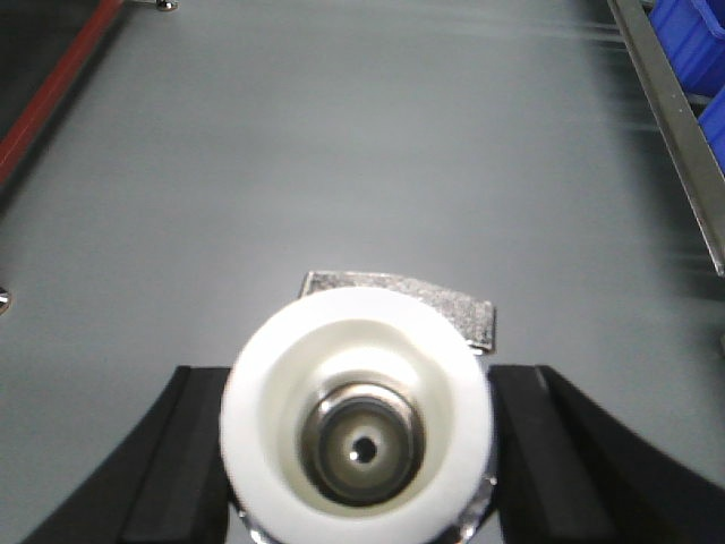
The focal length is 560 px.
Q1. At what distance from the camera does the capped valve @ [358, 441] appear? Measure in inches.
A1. 4.6 in or so.

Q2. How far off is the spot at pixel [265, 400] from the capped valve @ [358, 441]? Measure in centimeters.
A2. Straight line: 2.4 cm.

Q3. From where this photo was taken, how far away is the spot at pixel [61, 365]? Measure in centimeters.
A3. Somewhere near 124.0 cm.

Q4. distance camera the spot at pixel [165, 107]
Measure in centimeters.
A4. It's roughly 173.6 cm from the lens.

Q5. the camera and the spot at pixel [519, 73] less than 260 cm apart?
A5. Yes.

